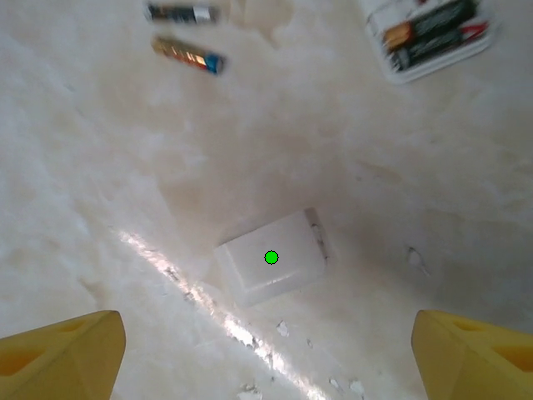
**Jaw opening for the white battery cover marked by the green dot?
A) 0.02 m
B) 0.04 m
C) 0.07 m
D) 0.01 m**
B

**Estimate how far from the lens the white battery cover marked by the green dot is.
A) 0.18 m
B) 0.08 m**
A

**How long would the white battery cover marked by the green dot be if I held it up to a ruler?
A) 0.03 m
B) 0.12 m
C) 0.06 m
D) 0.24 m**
C

